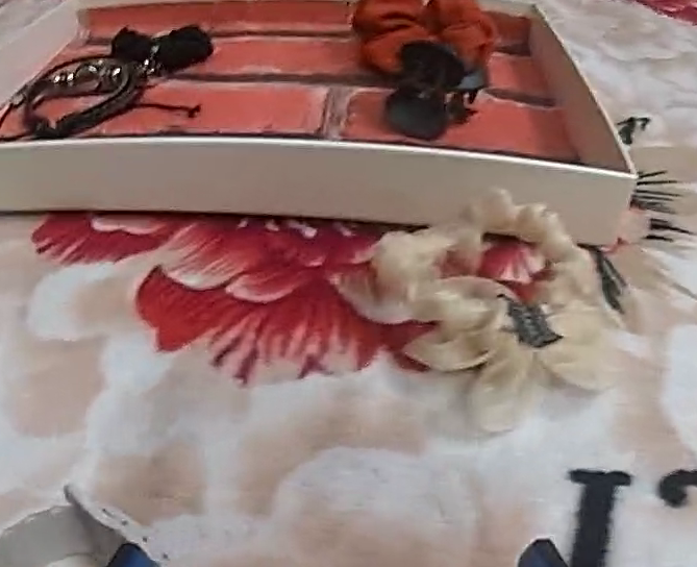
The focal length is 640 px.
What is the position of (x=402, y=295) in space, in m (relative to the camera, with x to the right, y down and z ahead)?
(0.016, 0.003, 0.188)

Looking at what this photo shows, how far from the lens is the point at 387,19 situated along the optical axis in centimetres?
35.1

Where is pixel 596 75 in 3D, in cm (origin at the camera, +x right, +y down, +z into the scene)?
(16.2, -14.2, 38.9)

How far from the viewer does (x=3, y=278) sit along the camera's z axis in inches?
8.89

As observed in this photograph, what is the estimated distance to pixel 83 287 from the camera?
22.0cm

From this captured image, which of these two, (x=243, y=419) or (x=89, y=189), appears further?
(x=89, y=189)

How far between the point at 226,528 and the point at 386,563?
41 millimetres

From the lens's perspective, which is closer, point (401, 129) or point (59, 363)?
point (59, 363)

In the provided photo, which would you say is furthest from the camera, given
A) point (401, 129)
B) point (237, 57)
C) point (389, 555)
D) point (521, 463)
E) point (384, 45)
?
point (237, 57)

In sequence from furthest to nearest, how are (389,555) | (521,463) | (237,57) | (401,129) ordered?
1. (237,57)
2. (401,129)
3. (521,463)
4. (389,555)

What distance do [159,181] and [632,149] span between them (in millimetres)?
236

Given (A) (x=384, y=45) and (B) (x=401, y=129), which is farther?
(A) (x=384, y=45)

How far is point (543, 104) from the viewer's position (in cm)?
33.8

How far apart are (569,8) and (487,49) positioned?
0.688ft

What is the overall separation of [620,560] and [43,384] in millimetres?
176

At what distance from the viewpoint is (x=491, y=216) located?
0.709ft

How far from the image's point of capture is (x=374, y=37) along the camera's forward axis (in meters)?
0.360

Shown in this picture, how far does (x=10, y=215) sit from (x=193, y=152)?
0.323 feet

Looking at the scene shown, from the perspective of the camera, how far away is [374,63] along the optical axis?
13.64 inches

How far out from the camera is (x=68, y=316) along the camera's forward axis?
208mm

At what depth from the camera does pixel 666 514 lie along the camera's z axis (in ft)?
0.497

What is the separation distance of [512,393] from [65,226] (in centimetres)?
18.7

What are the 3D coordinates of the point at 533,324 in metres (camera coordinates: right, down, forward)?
(0.056, 0.011, 0.189)
